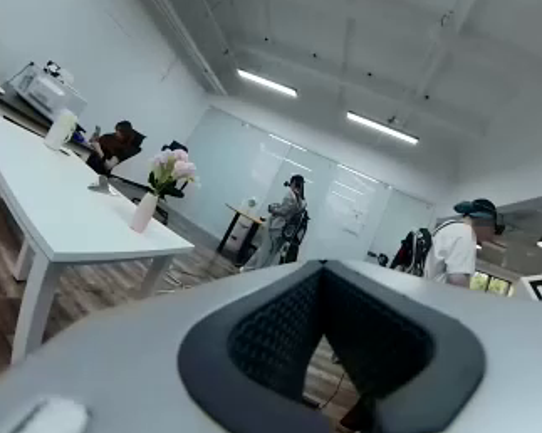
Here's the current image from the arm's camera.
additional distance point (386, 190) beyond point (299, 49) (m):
0.73
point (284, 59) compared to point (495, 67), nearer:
point (495, 67)
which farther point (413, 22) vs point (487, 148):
point (487, 148)
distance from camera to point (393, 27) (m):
2.28
